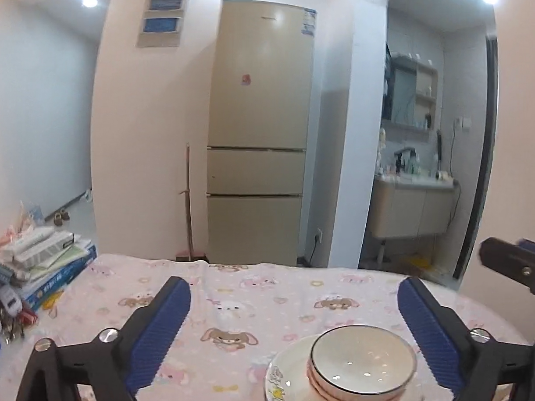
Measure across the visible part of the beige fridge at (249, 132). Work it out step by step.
True size ≈ 50.8 cm
Edges: (209, 130), (306, 137)
Size in pixels = √((306 − 209)² + (137 − 130)²) = 97 px
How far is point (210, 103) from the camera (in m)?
1.226
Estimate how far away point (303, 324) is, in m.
0.460
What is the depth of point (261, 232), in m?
1.475
